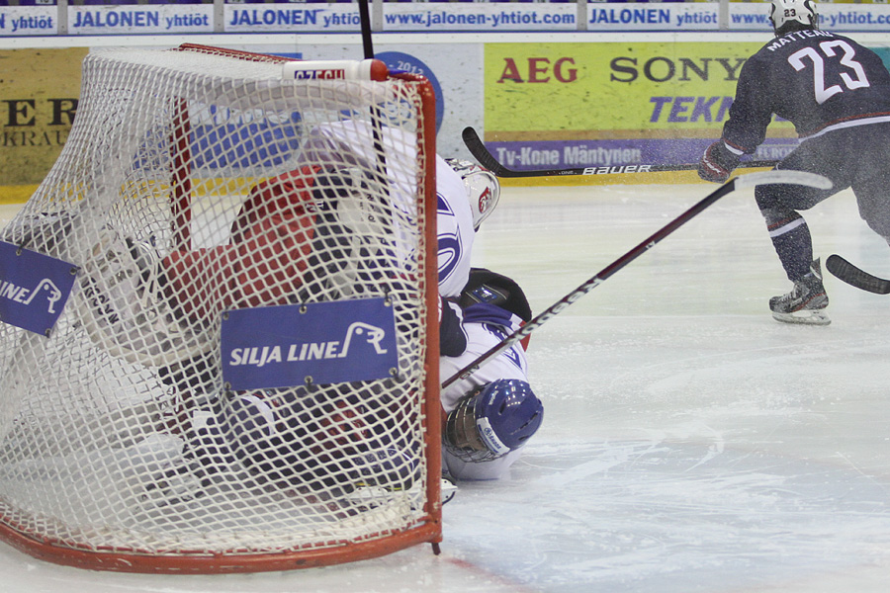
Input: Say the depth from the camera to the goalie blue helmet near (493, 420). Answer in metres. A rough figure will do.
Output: 4.4 m
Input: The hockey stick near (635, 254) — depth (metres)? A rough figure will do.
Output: 4.4 m
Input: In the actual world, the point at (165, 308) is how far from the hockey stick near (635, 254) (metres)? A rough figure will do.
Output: 1.3 m
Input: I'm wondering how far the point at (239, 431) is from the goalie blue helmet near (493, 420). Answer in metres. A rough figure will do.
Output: 0.8 m
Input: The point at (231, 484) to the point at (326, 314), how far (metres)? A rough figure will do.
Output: 0.5 m
